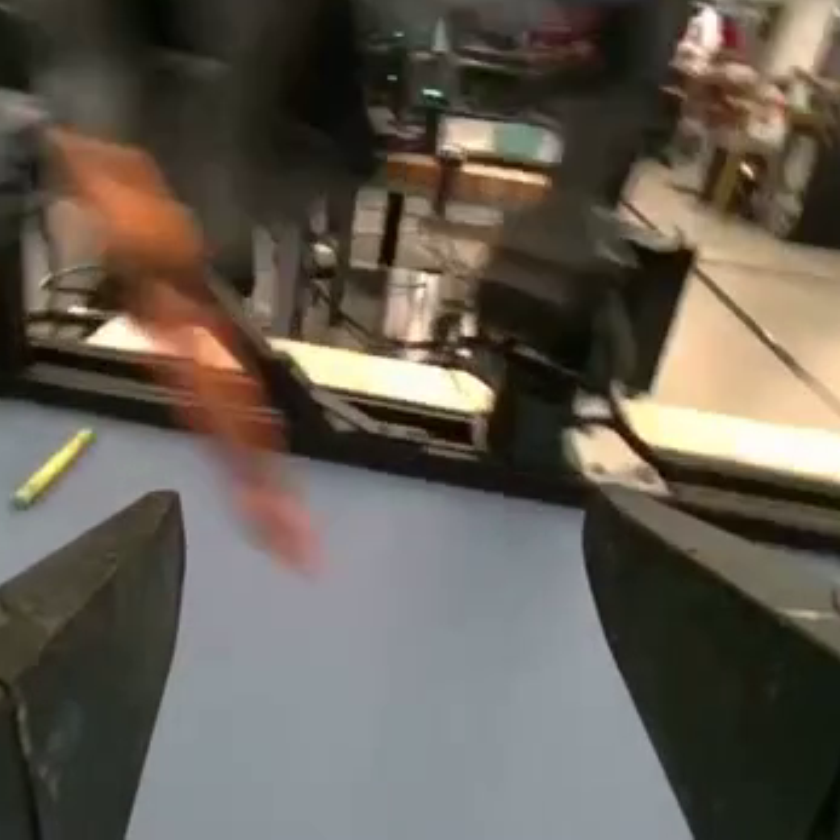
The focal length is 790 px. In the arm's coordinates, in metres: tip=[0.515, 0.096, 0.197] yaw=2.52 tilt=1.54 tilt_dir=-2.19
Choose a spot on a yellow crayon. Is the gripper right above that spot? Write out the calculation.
Yellow crayon: at (49, 473)
Going straight down, the gripper lands: below the image
Gap right in the image: about -0.139 m
Gap up in the image: about 0.302 m
Image right, in the arm's axes = (cos(yaw), sin(yaw)) = (cos(2.52), sin(2.52)) = (-0.813, 0.582)
Image up, in the arm's axes = (-sin(yaw), cos(yaw)) = (-0.582, -0.813)
Move = gap right * image right + gap up * image up = -0.139 * (-0.813, 0.582) + 0.302 * (-0.582, -0.813) = (-0.063, -0.326) m
Goal = tip + move = (0.515, 0.096) + (-0.063, -0.326) = (0.452, -0.230) m
Length of the move = sqrt((-0.063)^2 + (-0.326)^2) = 0.332 m
Lined up (within 0.02 m)? 0.332 >= 0.02, so no
